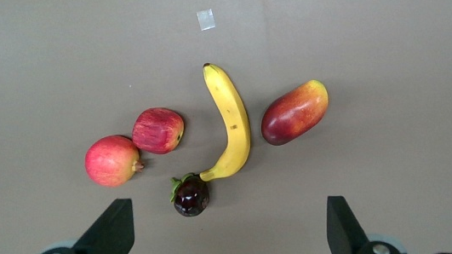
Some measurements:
For this frame, decide whether the end effector is aligned with the oblong red-and-yellow fruit near [295, 112] to within 4cm.
Answer:
No.
Measure the gap from the fingertips to the small deep-red apple near [158, 129]. Tell me briefly.
Answer:
Roughly 35.0cm.
Measure the sideways offset of the yellow banana near [231, 125] from the jaws. Tell me briefly.
Answer:
Close to 2.4cm to the left.
Should the jaws be shifted right to match up with the round red-orange fruit near [111, 160]?
Answer:
No.
Forward gap along the tool axis between gripper tips and the yellow banana near [231, 125]? Answer in a sentence.
Answer:
It's 34.6cm.
